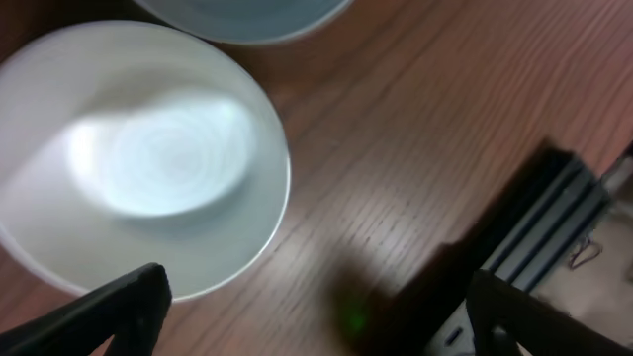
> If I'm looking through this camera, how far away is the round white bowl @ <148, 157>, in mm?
Its depth is about 172 mm.
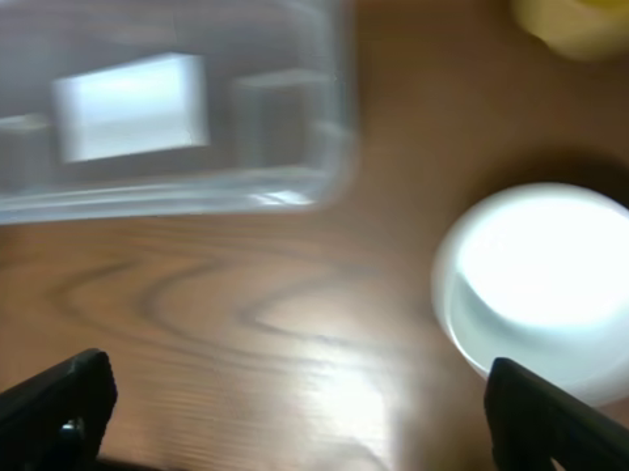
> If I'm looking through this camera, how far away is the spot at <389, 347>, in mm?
Its depth is about 320 mm.
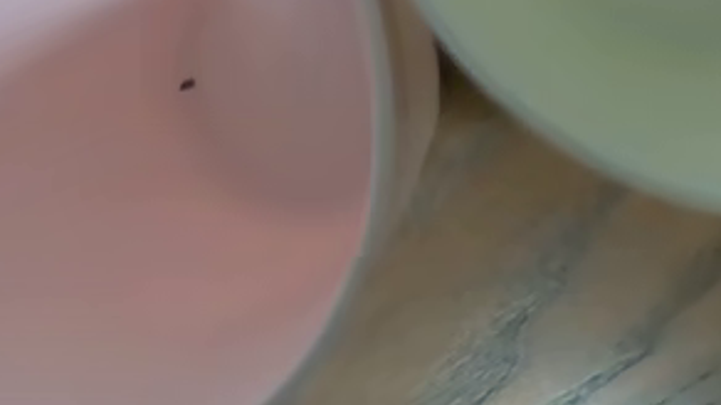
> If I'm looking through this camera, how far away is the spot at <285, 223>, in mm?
Its depth is about 151 mm.
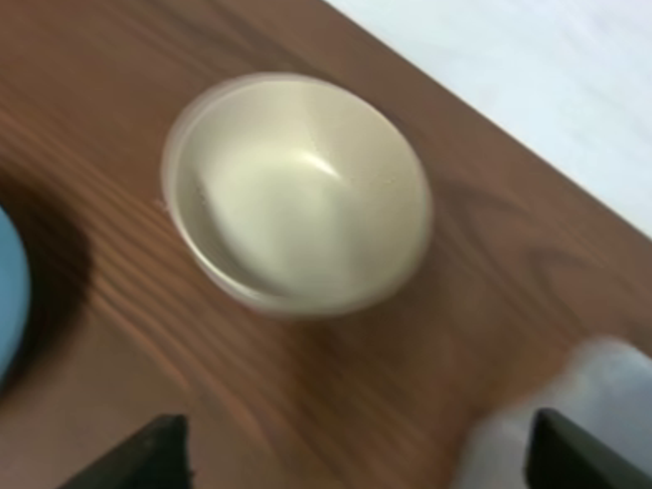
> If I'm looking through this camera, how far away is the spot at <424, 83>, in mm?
Its depth is about 505 mm.
